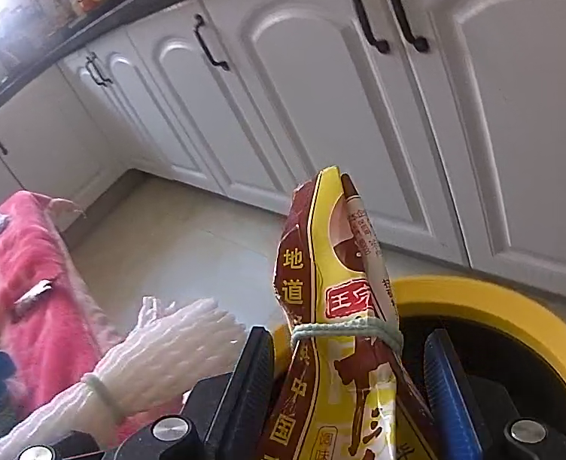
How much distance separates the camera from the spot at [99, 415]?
0.167 m.

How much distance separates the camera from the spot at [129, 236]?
1.731 m.

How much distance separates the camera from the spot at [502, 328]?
0.263 m.

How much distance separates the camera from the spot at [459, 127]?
0.572 m.

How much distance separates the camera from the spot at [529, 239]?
0.626 m.

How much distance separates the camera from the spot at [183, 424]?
0.083 m.

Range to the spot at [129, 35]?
1.060 m.

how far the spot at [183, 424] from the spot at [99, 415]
0.107 m.

